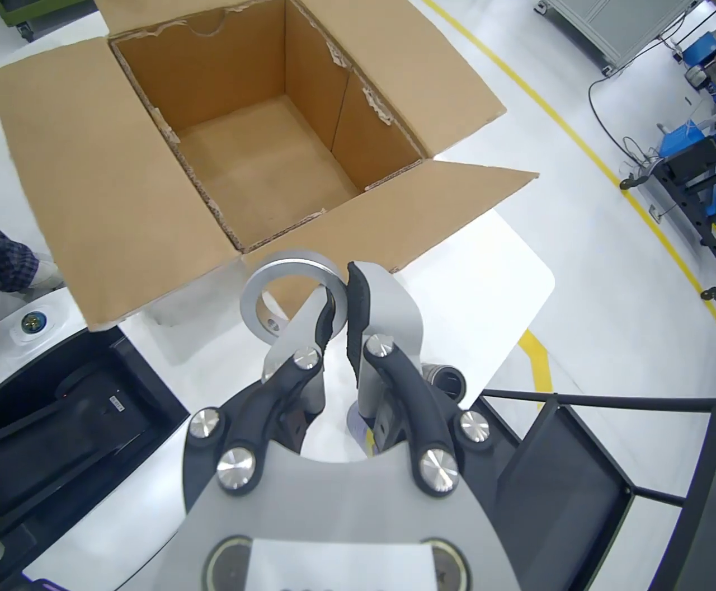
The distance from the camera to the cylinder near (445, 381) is 0.34 metres.
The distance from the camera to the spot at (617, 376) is 1.23 metres.
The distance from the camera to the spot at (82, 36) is 0.44 metres.
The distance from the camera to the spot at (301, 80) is 0.40 metres.
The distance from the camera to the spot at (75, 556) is 0.43 metres.
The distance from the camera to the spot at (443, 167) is 0.27 metres.
